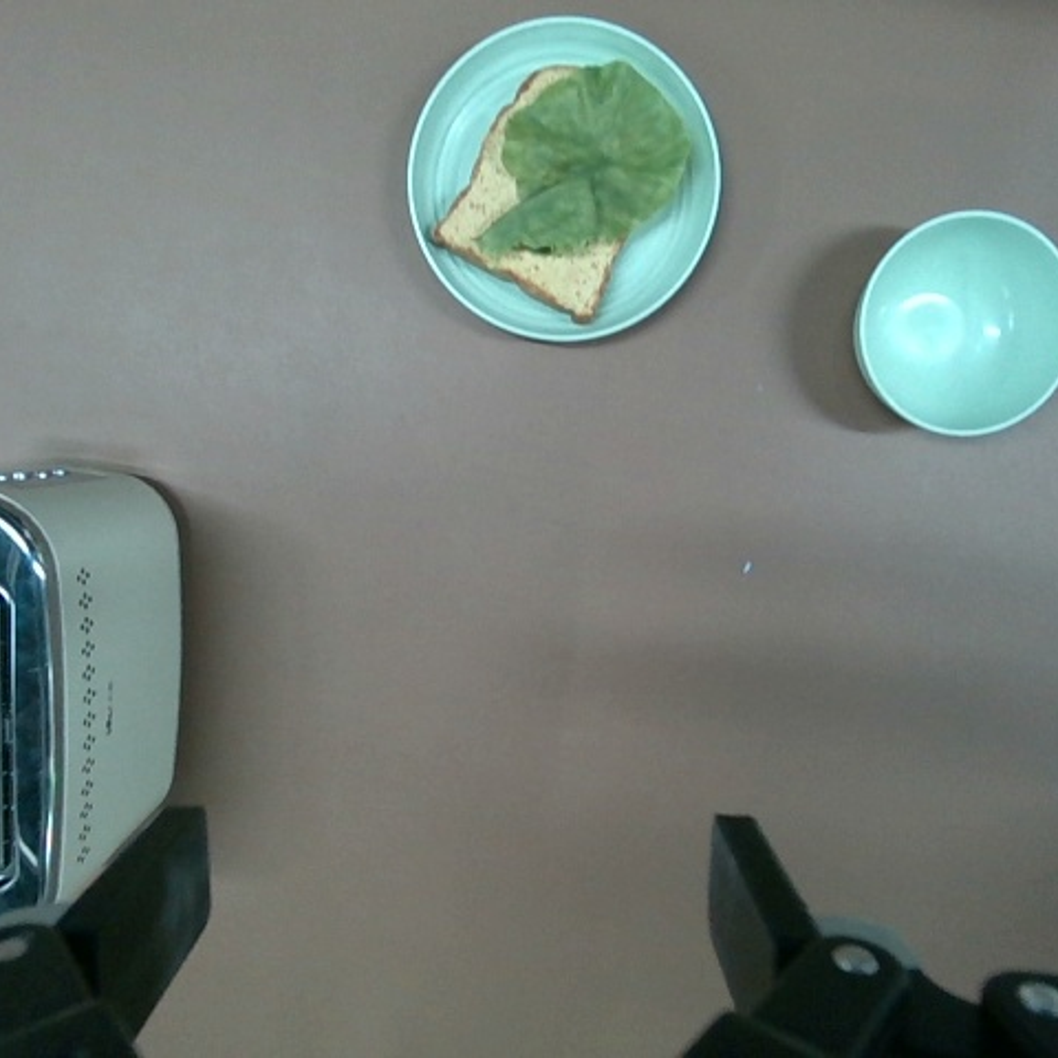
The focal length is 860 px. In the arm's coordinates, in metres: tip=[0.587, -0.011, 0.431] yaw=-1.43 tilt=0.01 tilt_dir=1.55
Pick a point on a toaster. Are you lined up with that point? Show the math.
Toaster: at (3, 684)
Where the gripper would land: (508, 574)
Error right in the picture ≈ -0.257 m
Error up in the picture ≈ -0.030 m
Picture right, in the arm's axes = (cos(yaw), sin(yaw)) = (cos(-1.43), sin(-1.43)) = (0.140, -0.990)
Picture up, in the arm's axes = (-sin(yaw), cos(yaw)) = (0.990, 0.140)
Move = error right × picture right + error up × picture up = -0.257 × (0.140, -0.990) + (-0.030) × (0.990, 0.140) = (-0.066, 0.250) m
Goal = tip + move = (0.587, -0.011) + (-0.066, 0.250) = (0.521, 0.239) m
Distance to move = √((-0.066)² + 0.250²) = 0.259 m
Lined up (within 0.02 m)? 0.259 ≥ 0.02, so no
